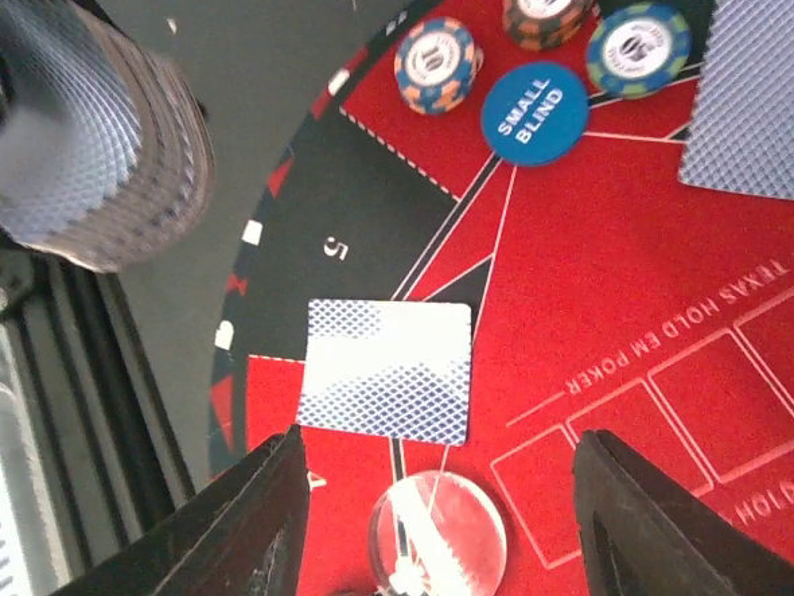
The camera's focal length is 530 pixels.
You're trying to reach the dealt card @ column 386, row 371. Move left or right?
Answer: left
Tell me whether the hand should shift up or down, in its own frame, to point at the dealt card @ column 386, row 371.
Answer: down
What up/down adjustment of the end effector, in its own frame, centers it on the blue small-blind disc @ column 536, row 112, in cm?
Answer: up: 3.5 cm
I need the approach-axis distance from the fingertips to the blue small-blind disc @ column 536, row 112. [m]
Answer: 0.175 m
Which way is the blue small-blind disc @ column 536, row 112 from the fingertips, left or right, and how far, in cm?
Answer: right: 4.4 cm
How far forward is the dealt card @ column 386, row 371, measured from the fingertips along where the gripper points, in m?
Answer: 0.131 m
